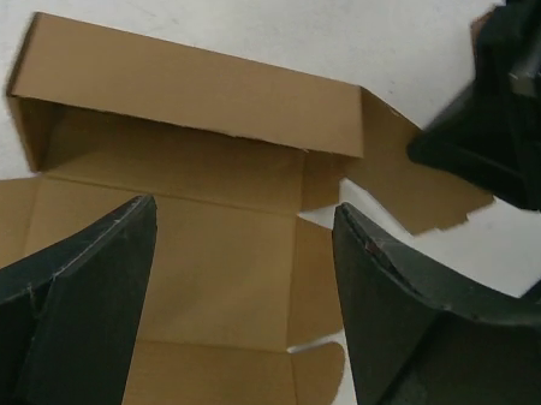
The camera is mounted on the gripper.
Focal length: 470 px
Along the approach direction, how far must the gripper still advance to reach the box at column 235, row 252? Use metres.
0.068 m
left or right to line up w/ the box at column 235, row 252?
left
